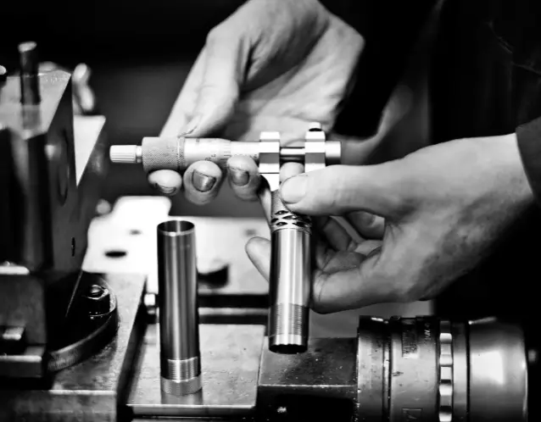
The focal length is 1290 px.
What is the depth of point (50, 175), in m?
0.645
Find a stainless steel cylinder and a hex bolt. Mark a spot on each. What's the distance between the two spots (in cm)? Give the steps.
Stainless steel cylinder: at (178, 308), depth ≈ 68.8 cm
Hex bolt: at (97, 300), depth ≈ 72.8 cm
Gap across the image ≈ 4.9 cm
Depth gap = 72.8 − 68.8 = 4.0 cm
Straight-line distance = √(gap across the image² + depth gap²) = √(4.9² + 4.0²) = 6.3 cm
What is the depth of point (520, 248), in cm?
85.3
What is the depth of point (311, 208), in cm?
72.0
